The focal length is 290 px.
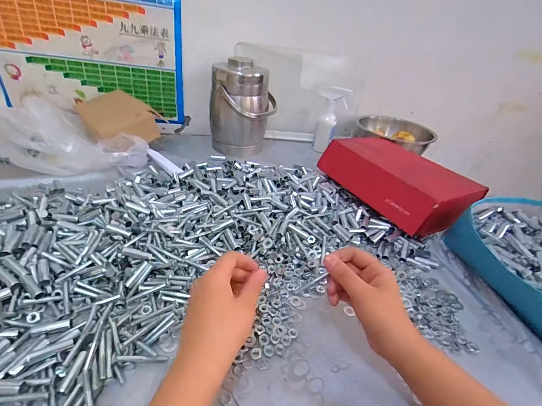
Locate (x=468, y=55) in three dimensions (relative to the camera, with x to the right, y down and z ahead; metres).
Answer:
(0.771, -0.574, 1.118)

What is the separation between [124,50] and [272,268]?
71.6 cm

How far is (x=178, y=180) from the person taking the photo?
609mm

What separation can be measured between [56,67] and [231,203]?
2.133 ft

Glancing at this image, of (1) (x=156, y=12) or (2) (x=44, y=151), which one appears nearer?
(2) (x=44, y=151)

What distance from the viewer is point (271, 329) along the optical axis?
0.361 meters

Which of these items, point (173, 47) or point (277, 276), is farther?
point (173, 47)

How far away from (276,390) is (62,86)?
90.7 centimetres

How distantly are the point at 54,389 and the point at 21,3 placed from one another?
858 mm

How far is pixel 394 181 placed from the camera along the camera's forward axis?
1.859 feet

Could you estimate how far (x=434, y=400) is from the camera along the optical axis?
0.866 ft

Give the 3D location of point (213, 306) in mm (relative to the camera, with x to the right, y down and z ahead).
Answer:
(-52, 94, 260)

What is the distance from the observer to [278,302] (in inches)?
15.53

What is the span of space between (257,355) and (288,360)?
37 millimetres

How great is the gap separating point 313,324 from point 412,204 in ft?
1.013

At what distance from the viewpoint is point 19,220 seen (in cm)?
44.8

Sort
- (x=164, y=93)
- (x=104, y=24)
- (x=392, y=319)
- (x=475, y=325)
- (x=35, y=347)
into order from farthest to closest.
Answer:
1. (x=164, y=93)
2. (x=104, y=24)
3. (x=475, y=325)
4. (x=35, y=347)
5. (x=392, y=319)

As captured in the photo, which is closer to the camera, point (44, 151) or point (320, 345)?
point (320, 345)

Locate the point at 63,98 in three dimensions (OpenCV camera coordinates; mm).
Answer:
(-577, -292, 799)

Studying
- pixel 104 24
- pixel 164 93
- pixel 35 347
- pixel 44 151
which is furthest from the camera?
pixel 164 93

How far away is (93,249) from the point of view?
1.341 ft

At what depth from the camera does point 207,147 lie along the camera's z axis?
32.50 inches

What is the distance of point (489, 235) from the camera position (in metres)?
0.460
